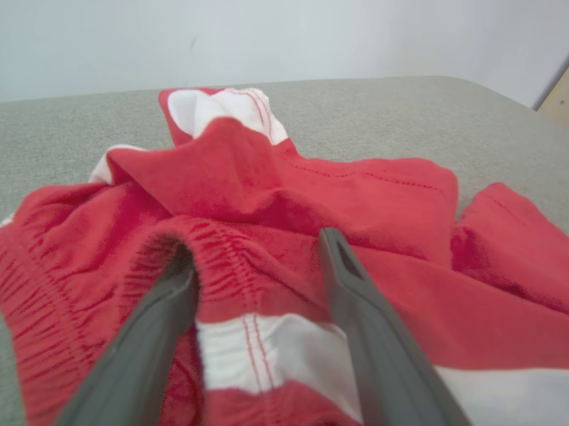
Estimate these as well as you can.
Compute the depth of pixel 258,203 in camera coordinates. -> Roughly 10.4 cm.
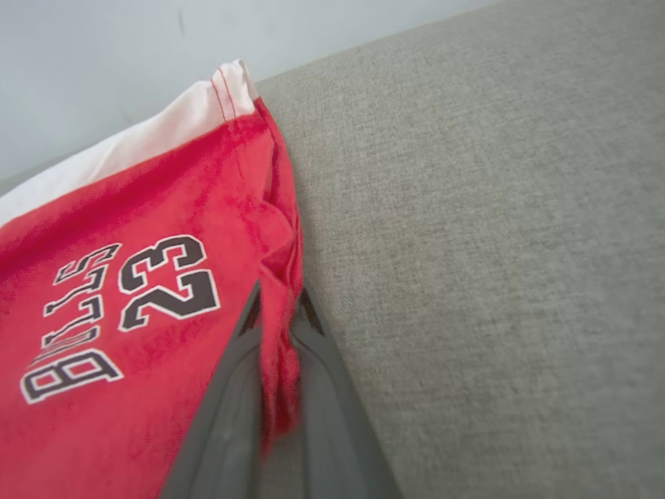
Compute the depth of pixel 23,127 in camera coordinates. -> Roughly 32.7 cm.
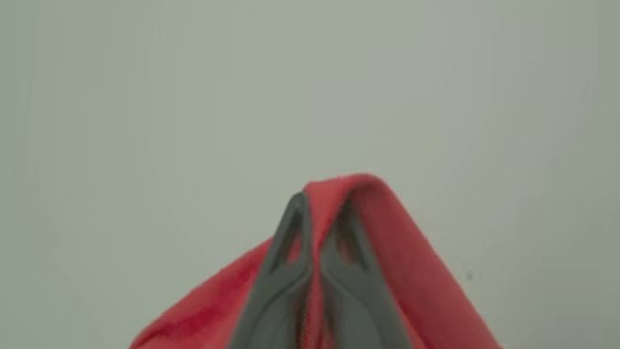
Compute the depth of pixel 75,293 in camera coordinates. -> Roughly 45.9 cm.
